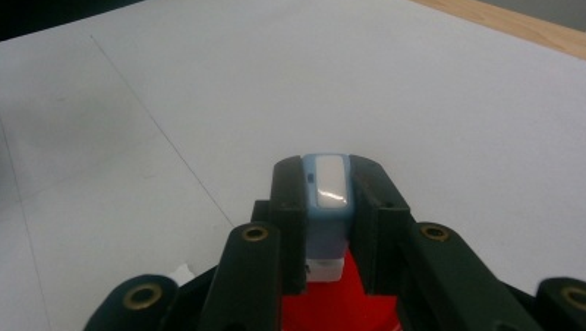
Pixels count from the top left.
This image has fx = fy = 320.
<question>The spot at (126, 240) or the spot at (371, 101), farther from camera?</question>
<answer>spot at (371, 101)</answer>
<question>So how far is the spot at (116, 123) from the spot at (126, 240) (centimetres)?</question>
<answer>10.6</answer>
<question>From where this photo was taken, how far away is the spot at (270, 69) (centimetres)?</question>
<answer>27.1</answer>
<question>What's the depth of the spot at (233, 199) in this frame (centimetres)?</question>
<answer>18.5</answer>
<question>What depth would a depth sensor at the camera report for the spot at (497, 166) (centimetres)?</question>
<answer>18.7</answer>
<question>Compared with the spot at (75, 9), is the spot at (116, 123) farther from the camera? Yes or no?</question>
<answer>no</answer>
